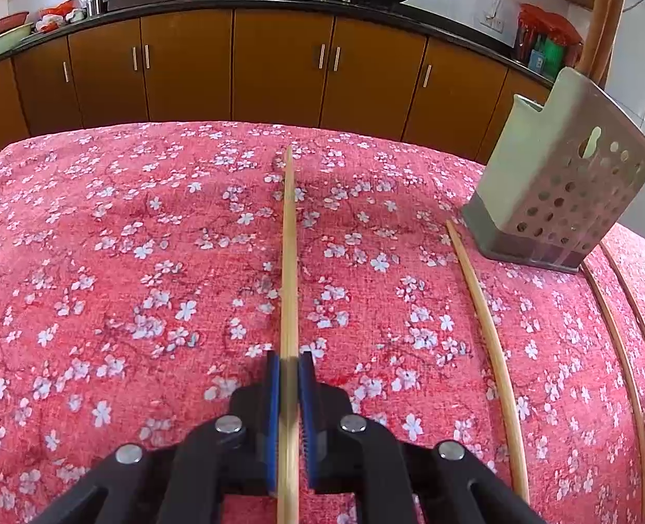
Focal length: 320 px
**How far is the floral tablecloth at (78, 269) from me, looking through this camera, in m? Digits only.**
0.135

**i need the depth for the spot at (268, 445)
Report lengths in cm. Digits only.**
7.1

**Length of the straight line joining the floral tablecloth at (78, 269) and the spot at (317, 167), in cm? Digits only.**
17.6

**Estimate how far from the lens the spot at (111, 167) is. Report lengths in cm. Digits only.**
20.0

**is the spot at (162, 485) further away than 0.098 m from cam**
No

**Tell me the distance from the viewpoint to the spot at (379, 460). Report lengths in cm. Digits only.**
6.4

